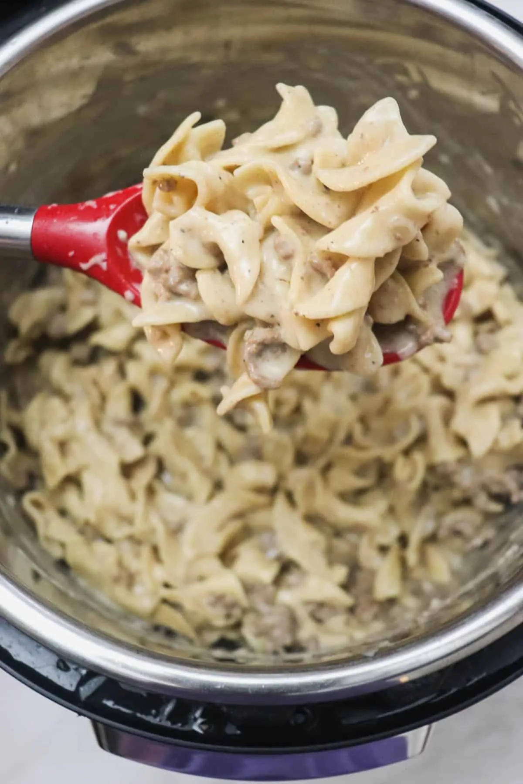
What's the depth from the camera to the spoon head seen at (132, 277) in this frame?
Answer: 31.8cm
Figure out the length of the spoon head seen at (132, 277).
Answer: 10.0cm
